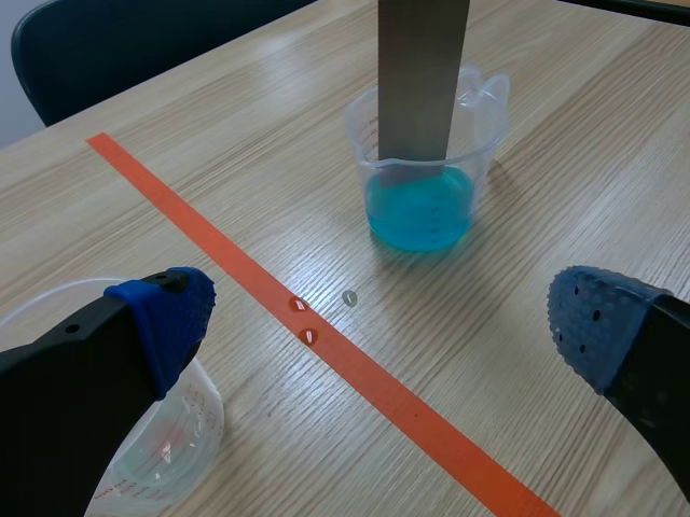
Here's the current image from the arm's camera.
In camera coordinates, the strip at column 449, row 447 has a depth of 0.212 meters.
Edge to edge, the little pale teal liquid at column 423, row 214 spans 0.066 meters.
The little pale teal liquid at column 423, row 214 appears at a camera distance of 0.260 meters.
